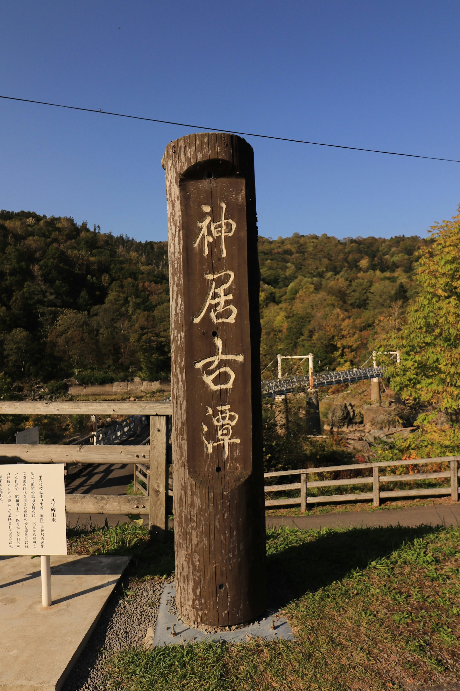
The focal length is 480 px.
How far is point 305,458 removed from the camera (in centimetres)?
1735

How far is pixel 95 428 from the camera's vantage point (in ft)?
63.9

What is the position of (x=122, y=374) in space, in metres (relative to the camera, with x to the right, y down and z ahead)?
(-10.23, 2.78, 45.16)

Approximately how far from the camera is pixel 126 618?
2.96 metres

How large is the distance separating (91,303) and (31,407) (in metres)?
54.2

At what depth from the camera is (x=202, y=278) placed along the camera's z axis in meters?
2.87

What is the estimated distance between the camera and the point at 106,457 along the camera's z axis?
3.86 meters

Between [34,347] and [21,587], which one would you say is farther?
[34,347]

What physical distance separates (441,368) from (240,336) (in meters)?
10.8

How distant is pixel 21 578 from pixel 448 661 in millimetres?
2809

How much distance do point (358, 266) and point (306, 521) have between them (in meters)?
73.7

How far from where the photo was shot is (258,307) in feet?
10.1

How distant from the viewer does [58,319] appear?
48656 millimetres

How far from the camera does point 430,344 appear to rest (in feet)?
42.2

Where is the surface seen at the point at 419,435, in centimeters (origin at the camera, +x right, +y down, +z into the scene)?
(524, 248, 1323)

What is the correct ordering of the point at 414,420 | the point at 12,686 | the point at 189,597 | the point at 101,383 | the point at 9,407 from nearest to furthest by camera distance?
the point at 12,686
the point at 189,597
the point at 9,407
the point at 414,420
the point at 101,383

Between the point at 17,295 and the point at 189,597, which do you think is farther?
the point at 17,295

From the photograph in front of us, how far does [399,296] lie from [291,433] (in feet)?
139

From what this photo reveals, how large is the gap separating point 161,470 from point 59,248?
59476 mm

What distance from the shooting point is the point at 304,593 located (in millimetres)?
3176

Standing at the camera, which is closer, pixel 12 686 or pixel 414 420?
pixel 12 686

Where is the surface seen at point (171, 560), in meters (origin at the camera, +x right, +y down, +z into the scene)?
(-0.46, 1.67, 3.67)

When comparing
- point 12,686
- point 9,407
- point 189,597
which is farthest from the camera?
point 9,407
